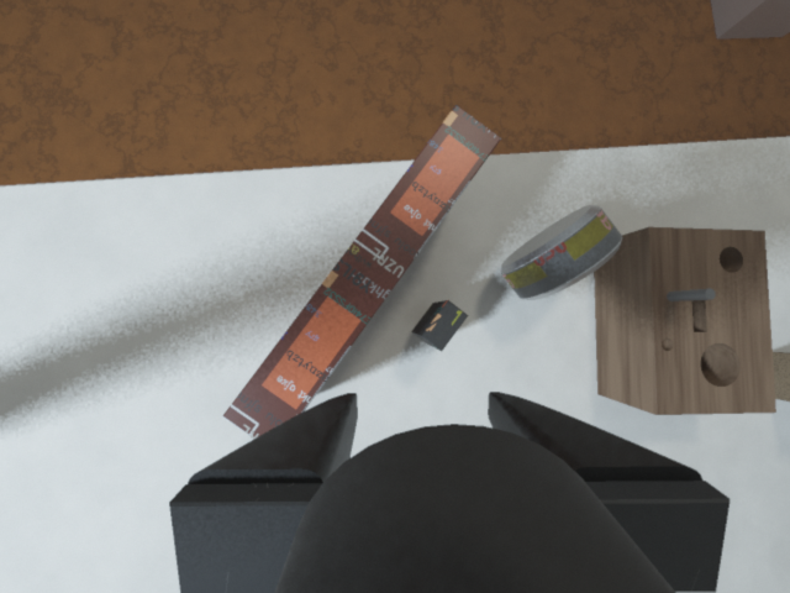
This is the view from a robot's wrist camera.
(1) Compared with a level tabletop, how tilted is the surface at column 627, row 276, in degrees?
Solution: ~90°
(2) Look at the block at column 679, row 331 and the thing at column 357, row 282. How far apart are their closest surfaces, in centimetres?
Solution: ~14.3 centimeters
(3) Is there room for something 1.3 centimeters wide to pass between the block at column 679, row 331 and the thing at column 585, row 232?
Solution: yep
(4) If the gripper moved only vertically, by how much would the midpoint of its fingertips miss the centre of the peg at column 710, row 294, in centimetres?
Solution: ~21.4 centimeters
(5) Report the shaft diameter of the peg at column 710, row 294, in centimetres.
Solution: ~0.8 centimeters
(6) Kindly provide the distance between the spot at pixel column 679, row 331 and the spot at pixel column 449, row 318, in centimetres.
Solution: ~17.8 centimeters
